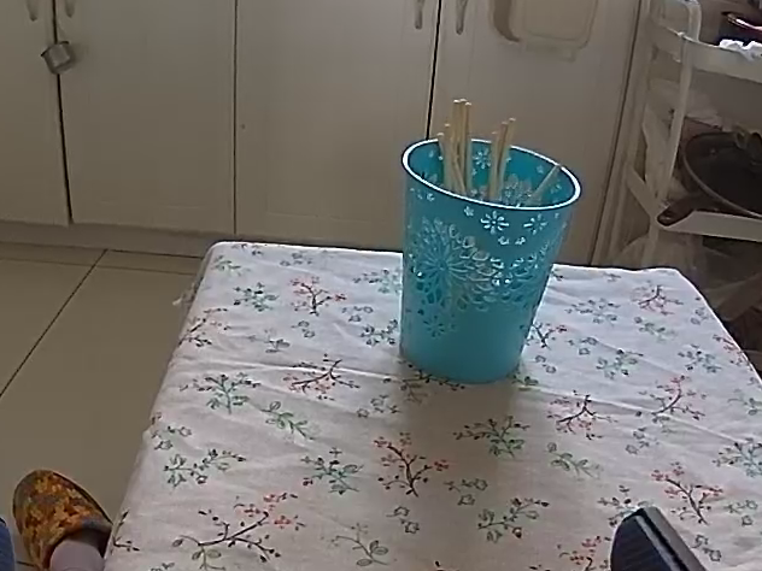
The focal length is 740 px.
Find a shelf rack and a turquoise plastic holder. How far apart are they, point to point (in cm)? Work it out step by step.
Shelf rack: pixel (672, 33), depth ≈ 102.2 cm
Turquoise plastic holder: pixel (478, 271), depth ≈ 50.4 cm
Offset in the image plane ≈ 61.7 cm
Depth offset = 102.2 - 50.4 = 51.8 cm
Total distance = √(offset in the image plane² + depth offset²) = √(61.7² + 51.8²) = 80.6 cm
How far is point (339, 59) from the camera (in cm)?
129.5
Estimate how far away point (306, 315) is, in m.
0.63
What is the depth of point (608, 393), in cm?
55.6
